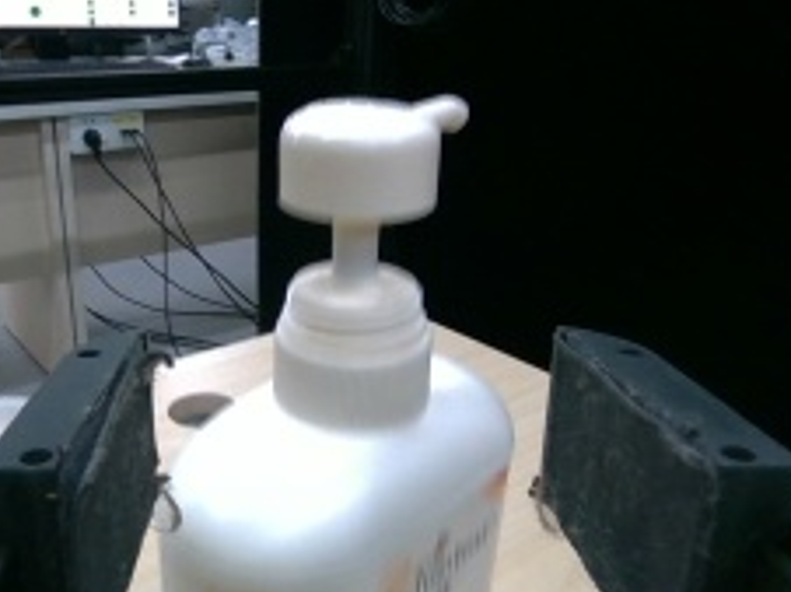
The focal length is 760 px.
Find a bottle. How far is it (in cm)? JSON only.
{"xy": [337, 481], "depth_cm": 16.0}
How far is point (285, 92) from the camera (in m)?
1.385
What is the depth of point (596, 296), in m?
1.277
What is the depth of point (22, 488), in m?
0.072
